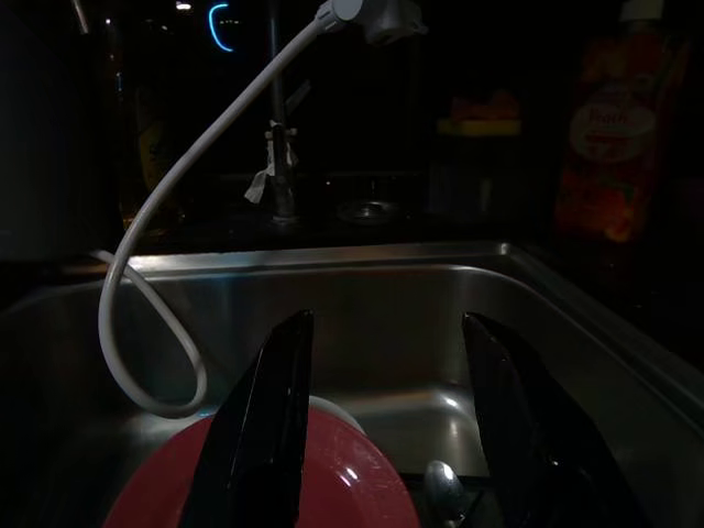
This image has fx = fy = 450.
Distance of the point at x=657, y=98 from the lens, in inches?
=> Around 16.5 in.
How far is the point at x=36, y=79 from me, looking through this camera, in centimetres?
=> Around 37.8 cm.
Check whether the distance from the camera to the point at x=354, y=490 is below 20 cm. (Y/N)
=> N.
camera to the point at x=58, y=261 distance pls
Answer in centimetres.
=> Around 44.3 cm.
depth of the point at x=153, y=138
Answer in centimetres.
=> Around 47.1 cm.
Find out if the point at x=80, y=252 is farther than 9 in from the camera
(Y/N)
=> Y.
